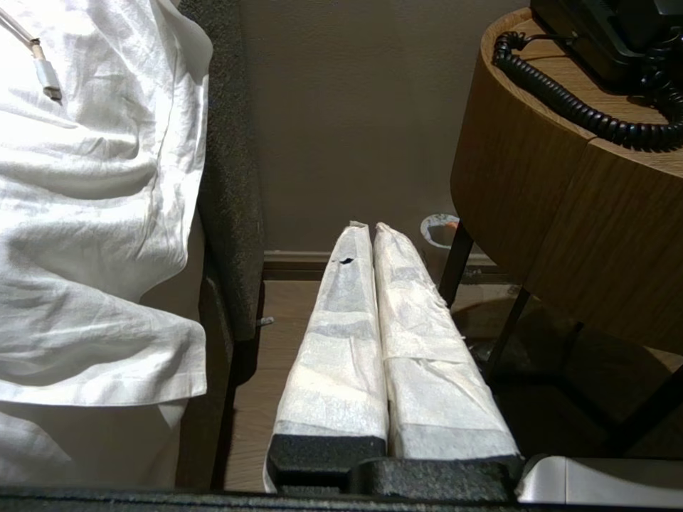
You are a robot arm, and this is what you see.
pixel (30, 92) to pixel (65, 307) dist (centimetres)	15.8
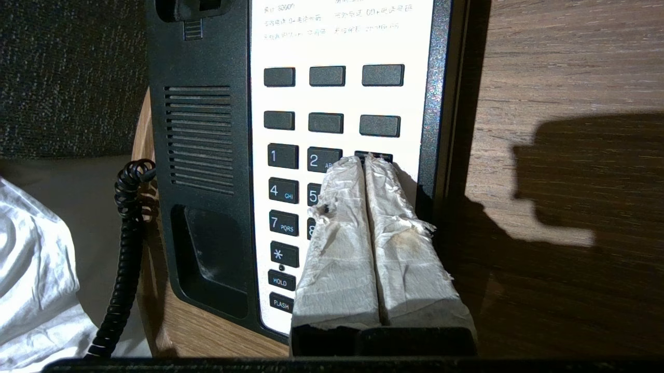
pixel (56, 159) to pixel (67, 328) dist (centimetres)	23.3
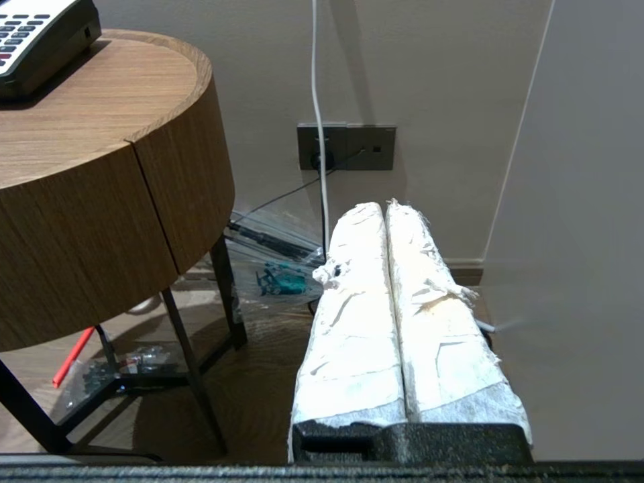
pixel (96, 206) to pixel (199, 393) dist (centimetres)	38.6
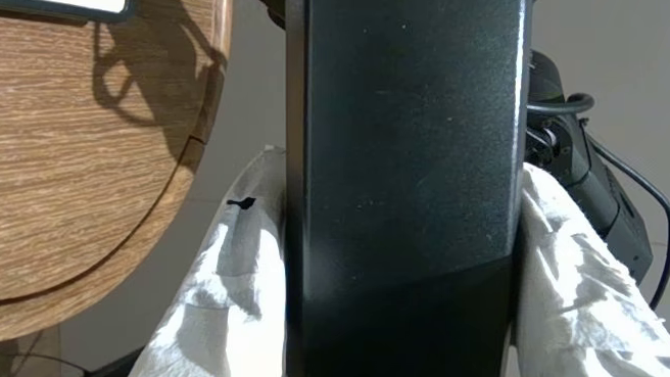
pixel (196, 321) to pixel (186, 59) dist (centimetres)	42.0
